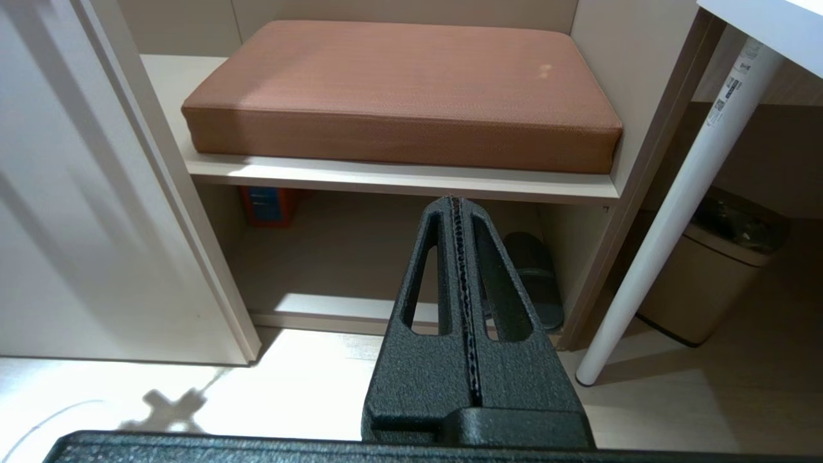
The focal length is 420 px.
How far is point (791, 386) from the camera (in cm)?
84.4
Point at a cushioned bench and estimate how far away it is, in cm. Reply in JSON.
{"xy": [411, 83], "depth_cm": 68.9}
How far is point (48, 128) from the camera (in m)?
0.508
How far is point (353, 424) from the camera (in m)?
0.777
